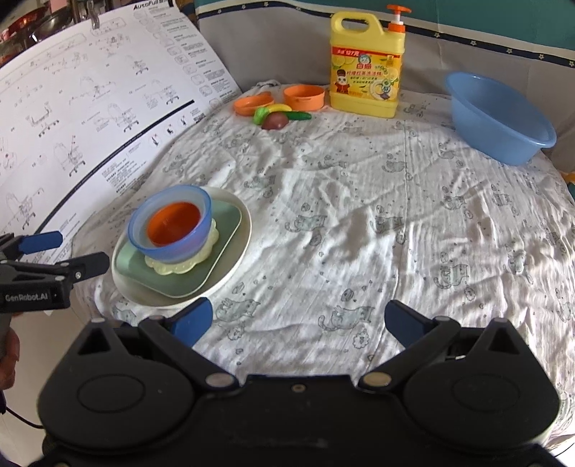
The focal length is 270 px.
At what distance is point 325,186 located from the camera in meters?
0.368

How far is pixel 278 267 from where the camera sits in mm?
285

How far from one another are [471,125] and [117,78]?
0.771 m

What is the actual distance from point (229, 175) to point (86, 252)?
269 millimetres

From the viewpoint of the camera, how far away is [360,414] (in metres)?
0.045

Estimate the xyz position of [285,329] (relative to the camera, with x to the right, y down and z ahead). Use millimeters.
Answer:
(-12, 85, 235)

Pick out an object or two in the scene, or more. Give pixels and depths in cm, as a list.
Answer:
- cream round plate (237,251): 27.7 cm
- pale yellow scalloped dish (179,265): 27.4 cm
- blue basin (499,115): 47.2 cm
- blue bowl (172,248): 24.9 cm
- yellow detergent jug (366,61): 43.2 cm
- green square plate (222,222): 31.9 cm

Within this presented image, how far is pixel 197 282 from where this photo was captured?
25.8 cm

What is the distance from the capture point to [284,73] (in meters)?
0.666

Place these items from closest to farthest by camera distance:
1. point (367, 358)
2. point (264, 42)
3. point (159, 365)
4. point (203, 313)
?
point (159, 365) → point (203, 313) → point (367, 358) → point (264, 42)

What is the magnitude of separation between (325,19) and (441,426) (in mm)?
778

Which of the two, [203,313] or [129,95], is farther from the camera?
[129,95]

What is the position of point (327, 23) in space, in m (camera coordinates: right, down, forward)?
(0.077, -0.555, 0.526)

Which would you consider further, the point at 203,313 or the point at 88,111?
the point at 88,111

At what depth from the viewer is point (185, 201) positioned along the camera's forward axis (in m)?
0.294

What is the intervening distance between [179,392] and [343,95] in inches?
23.00

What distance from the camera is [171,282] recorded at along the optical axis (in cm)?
26.4

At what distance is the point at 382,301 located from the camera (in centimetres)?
25.3
